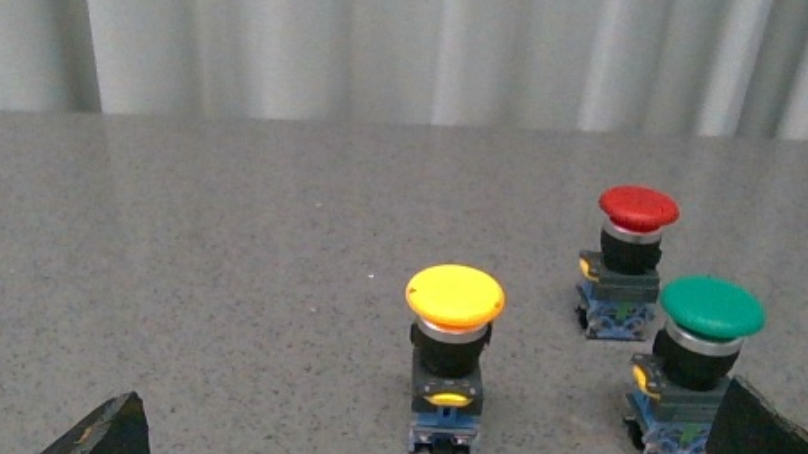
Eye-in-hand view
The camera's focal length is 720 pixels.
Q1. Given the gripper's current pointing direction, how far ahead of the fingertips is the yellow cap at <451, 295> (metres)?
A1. Roughly 0.156 metres ahead of the tips.

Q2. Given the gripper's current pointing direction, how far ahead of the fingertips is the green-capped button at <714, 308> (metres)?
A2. Roughly 0.147 metres ahead of the tips.

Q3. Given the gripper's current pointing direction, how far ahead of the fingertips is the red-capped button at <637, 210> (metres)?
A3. Roughly 0.237 metres ahead of the tips.

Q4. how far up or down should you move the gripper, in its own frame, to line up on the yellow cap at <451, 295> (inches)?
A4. The up/down offset of the yellow cap at <451, 295> from the tool axis, in the tool frame, is 3.3 inches down.

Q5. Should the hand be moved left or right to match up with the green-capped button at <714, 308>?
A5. Right, judging by the image.

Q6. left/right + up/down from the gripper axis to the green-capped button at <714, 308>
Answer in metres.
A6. You'd move 0.128 metres to the right and 0.085 metres down.

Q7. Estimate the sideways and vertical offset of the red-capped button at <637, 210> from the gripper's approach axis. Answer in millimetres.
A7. In the gripper's own frame, pointing the fingers straight at the red-capped button at <637, 210> calls for a shift of 130 millimetres to the right and 87 millimetres down.

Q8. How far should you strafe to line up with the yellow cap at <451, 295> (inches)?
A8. I'd say 1.1 inches to the right.

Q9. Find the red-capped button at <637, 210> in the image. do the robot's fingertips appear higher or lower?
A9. The robot's fingertips are lower in the image.

